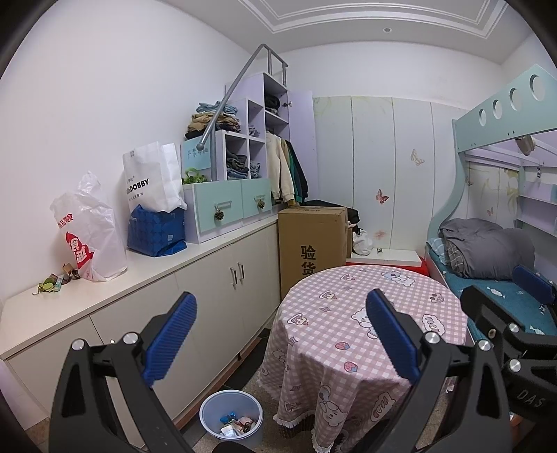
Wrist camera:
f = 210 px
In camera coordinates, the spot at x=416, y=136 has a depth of 1.525 meters.
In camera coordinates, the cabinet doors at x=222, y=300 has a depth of 1.006 meters.
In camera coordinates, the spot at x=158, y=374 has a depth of 0.064 meters.
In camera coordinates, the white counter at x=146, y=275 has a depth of 0.640 meters.
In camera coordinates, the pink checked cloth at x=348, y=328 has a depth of 0.469 meters.
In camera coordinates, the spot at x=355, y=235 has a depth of 1.797 meters.
